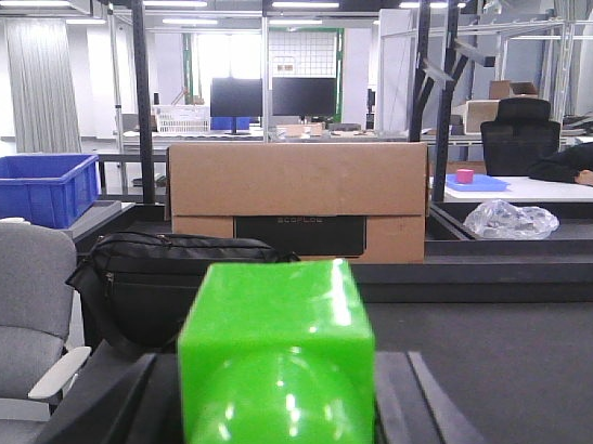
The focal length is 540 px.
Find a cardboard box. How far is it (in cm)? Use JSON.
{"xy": [309, 186], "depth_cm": 94.0}
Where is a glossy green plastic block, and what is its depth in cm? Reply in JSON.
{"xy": [278, 343], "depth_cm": 8.1}
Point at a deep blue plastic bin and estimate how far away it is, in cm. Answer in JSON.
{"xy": [43, 188], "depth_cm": 147.7}
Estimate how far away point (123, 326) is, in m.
0.801
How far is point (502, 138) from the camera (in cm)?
293.6
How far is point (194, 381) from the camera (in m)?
0.082
